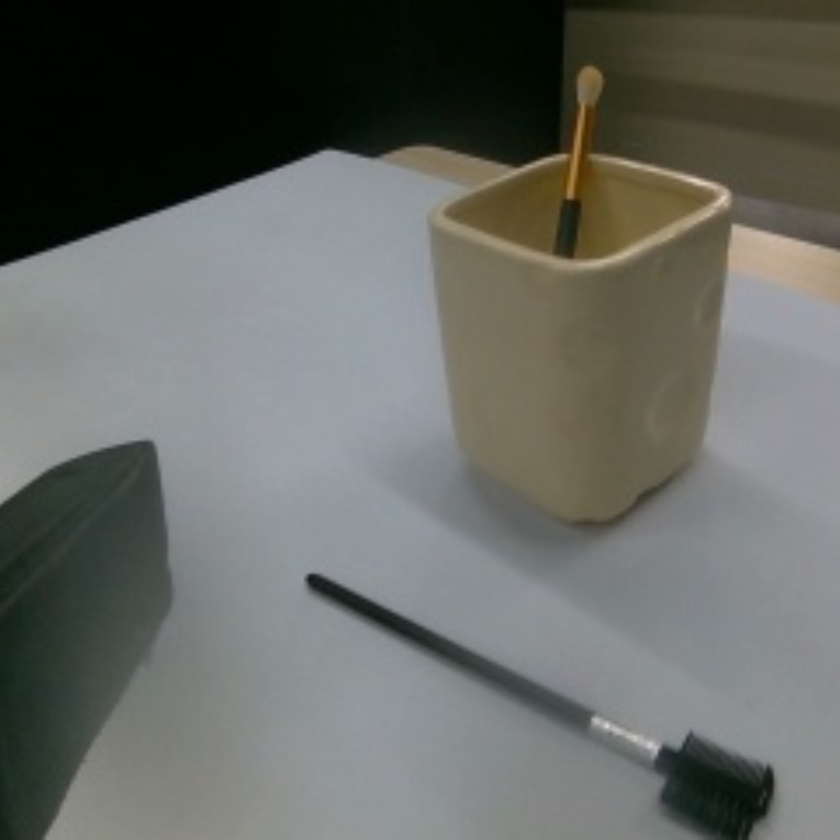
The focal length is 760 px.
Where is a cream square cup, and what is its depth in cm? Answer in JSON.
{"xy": [582, 330], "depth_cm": 22.9}
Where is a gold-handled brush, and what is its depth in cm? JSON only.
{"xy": [575, 155], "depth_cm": 28.7}
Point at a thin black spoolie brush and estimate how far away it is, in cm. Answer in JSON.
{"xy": [537, 694], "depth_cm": 22.9}
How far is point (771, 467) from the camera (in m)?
0.302
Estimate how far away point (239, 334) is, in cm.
43.5
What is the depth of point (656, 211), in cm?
27.8
